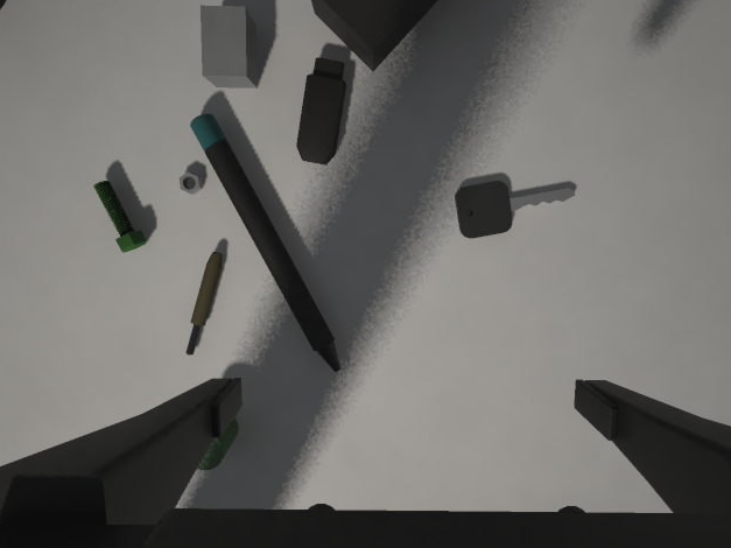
Q1. Depth to the nut seen at (184, 184), please. [centimetres]
A1. 22.7

Q2. Using depth, how far is the bolt seen at (119, 218) from point (398, 294) (centimetres)?
A2. 14.7

Q3. From this vantage point, how far off is the bolt seen at (119, 218) (centimetres)?
A3. 22.4

Q4. How far is the block seen at (229, 47) from where the picture was taken (centimetres)?
A4. 20.2

Q5. Depth to the key seen at (496, 206), please. [centimetres]
A5. 22.7

Q6. Depth reading at point (8, 182) (centimetres)?
A6. 23.1

Q7. what's the real distance the nut seen at (184, 184) to the marker seen at (265, 237)
[centimetres]
A7. 5.1

Q8. What's the distance from my viewpoint to the marker seen at (265, 237) (centimetres)?
A8. 22.1

